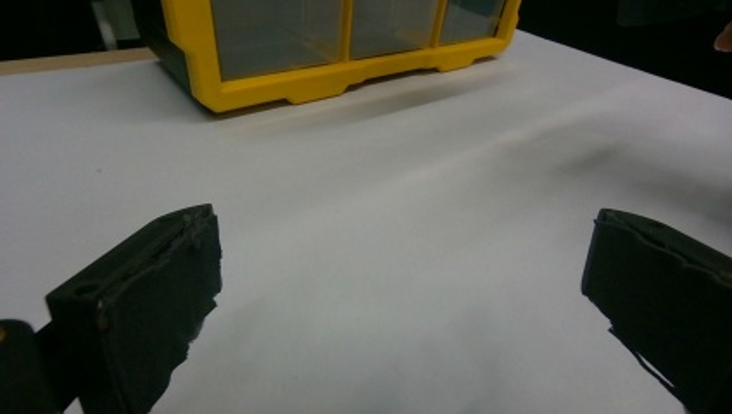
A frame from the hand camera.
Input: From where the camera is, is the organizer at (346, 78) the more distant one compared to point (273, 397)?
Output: yes
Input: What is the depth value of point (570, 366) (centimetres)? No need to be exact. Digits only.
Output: 16
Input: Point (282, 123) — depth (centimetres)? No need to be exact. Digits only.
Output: 29
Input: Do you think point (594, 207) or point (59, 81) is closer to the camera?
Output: point (594, 207)
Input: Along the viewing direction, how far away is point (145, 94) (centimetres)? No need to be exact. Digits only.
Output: 31
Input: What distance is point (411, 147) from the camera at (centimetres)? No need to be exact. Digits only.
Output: 29
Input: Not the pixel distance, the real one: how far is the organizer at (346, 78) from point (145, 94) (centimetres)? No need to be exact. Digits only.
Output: 17
